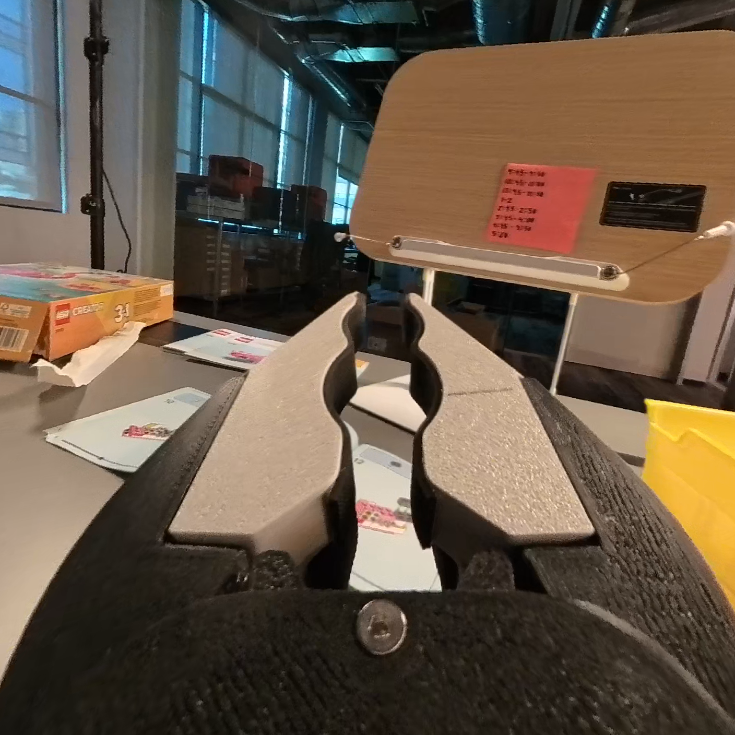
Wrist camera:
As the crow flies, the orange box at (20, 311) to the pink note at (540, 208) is fifty centimetres.
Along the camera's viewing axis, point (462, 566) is eight centimetres out.
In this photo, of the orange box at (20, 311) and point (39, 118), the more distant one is point (39, 118).
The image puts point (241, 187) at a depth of three hundred ninety-seven centimetres.
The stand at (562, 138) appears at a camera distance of thirty-six centimetres.
